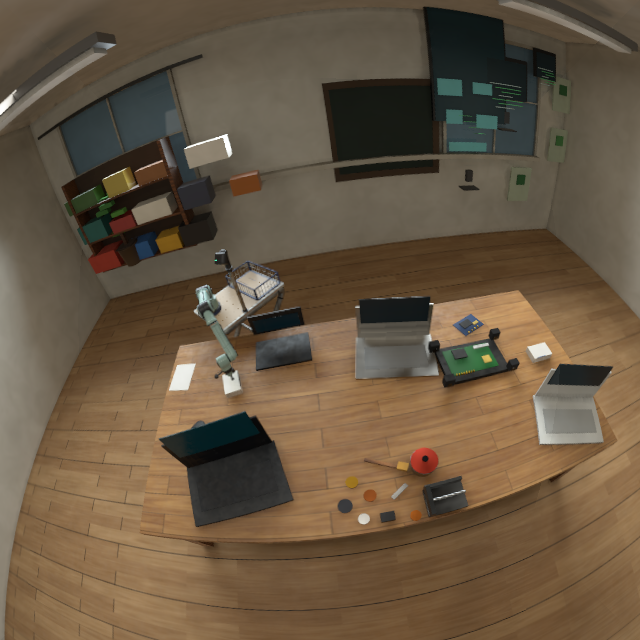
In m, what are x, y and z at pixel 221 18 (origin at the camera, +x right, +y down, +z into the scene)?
(-1.067, -3.267, 2.060)

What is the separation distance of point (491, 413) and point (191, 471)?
189.1cm

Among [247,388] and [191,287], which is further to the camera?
[191,287]

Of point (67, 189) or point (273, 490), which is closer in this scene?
point (273, 490)

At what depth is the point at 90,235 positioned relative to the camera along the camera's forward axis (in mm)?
3442

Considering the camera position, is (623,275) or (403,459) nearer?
(403,459)

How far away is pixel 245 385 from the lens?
210.6cm

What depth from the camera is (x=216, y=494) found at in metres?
1.502

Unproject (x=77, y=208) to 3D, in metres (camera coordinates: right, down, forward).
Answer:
(-3.372, -1.550, 3.148)

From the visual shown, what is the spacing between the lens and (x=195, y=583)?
1636 millimetres

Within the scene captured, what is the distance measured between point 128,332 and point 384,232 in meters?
4.270

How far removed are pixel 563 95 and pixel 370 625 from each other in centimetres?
678.3

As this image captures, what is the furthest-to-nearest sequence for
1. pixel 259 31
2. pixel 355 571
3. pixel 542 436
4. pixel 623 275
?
pixel 623 275 → pixel 259 31 → pixel 355 571 → pixel 542 436

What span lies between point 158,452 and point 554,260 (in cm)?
565.8

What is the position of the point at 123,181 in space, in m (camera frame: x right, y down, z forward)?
(-2.487, -1.753, 3.068)

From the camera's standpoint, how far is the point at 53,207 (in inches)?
133.44

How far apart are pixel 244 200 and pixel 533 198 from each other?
4896 mm

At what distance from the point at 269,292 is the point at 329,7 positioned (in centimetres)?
354.3

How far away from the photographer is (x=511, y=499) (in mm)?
1809

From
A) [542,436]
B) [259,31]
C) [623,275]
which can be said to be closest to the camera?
[542,436]

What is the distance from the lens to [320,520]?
4.489 ft

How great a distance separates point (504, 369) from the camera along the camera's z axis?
1819mm

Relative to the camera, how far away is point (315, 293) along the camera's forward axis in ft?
13.288
